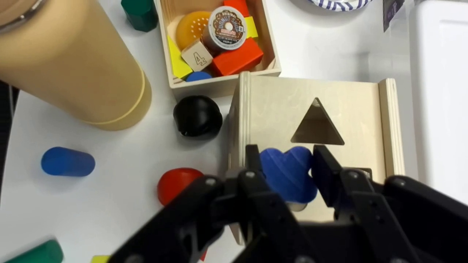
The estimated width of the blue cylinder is 1.1 inches.
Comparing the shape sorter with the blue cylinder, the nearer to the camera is the shape sorter.
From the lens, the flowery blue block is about 6.6 inches away.
